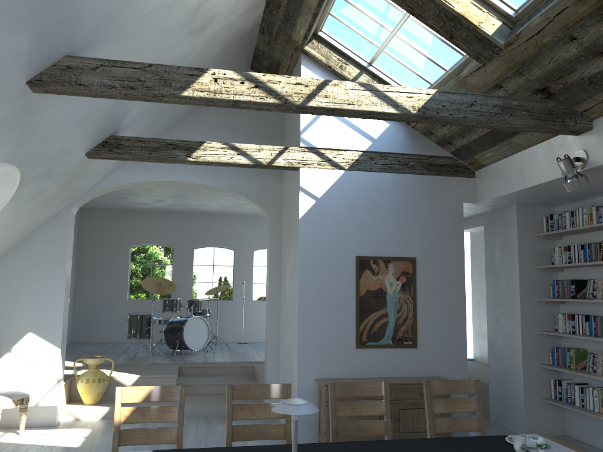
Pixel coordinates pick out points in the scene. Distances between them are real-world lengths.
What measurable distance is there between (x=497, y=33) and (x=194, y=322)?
7.21m

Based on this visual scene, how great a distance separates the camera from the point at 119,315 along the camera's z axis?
1152 centimetres

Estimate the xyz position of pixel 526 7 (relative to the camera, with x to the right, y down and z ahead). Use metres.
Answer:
(1.79, -1.75, 4.17)

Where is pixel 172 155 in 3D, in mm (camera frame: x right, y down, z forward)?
(-1424, -785, 5780)

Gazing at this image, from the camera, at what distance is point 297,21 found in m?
5.67

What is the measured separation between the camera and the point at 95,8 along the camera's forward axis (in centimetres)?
354

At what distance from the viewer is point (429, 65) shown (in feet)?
18.4

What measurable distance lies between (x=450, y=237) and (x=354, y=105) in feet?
9.12

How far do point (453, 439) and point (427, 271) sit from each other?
9.89ft

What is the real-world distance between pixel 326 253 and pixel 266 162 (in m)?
1.25

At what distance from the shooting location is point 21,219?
19.3ft

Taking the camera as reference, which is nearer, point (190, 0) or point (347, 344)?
point (190, 0)

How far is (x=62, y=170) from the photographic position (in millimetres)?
5537

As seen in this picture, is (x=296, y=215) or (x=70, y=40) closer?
(x=70, y=40)

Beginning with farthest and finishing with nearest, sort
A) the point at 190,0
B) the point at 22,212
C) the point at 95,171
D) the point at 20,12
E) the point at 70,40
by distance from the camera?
1. the point at 95,171
2. the point at 22,212
3. the point at 190,0
4. the point at 70,40
5. the point at 20,12

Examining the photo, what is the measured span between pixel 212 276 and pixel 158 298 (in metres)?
1.31

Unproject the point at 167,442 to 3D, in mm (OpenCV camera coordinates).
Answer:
(-905, 1465, 3526)

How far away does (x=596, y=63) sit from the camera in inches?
157

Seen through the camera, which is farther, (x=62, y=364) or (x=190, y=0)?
(x=62, y=364)

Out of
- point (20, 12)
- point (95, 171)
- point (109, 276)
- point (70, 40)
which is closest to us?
point (20, 12)

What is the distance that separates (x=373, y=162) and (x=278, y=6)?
80.4 inches

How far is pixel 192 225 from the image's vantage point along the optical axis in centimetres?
1206

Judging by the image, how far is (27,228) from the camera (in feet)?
20.6
